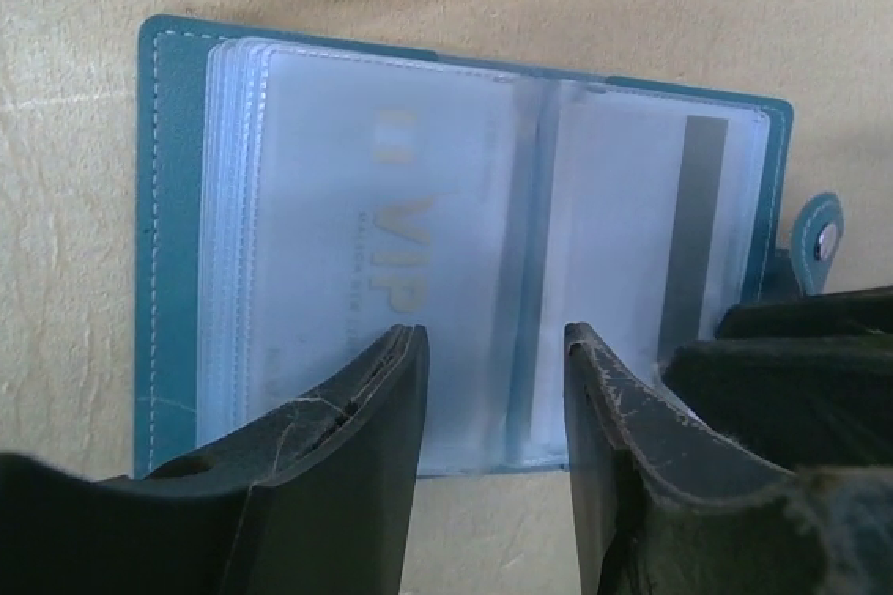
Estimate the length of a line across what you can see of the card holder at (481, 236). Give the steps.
Actual size ≈ 16.2 cm
Edge pixels: (136, 244), (774, 253)
Size in the image = sqrt((774 - 136)^2 + (253 - 244)^2) = 638 px
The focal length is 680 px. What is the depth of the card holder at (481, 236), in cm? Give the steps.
Distance = focal length * actual size / size in the image = 680 * 16.2 / 638 = 17.3 cm
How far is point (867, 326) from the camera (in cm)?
15.5
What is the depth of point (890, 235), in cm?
21.2
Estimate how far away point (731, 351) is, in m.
0.15
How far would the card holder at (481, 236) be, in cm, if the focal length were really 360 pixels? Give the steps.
Distance = focal length * actual size / size in the image = 360 * 16.2 / 638 = 9.1 cm
